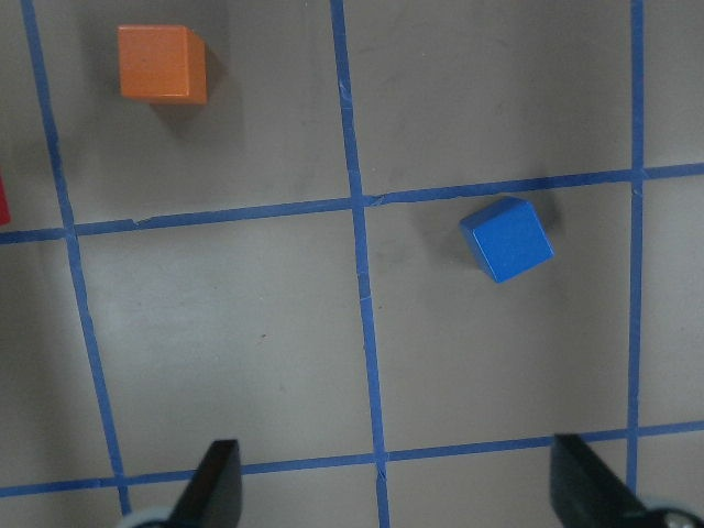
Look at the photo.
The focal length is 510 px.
Query: Could you estimate how far the spot at pixel <683, 292> is from the camera? [cm]
Result: Somewhere near 45.2 cm.
Query: Straight-line distance, the spot at pixel <683, 292> to the spot at pixel <564, 318>? [cm]
Result: ~10.7 cm
Query: Less than 21 cm between the lens and the spot at pixel <646, 263>?
Result: no
Query: Need depth of the spot at pixel <466, 359> from the camera. [cm]
Result: Close to 46.1 cm.
Query: Give me the range from the camera to the spot at pixel <306, 497>. [cm]
Result: 48.8 cm from the camera.
